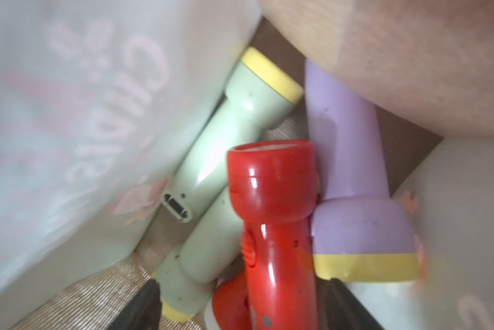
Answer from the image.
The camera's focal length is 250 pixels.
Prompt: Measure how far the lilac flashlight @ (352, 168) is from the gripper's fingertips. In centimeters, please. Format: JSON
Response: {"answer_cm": 7.4}

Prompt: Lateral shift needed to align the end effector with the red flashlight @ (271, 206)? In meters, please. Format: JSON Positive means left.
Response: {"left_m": -0.011}

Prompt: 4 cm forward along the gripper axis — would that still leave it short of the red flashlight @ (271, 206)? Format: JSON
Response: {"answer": false}

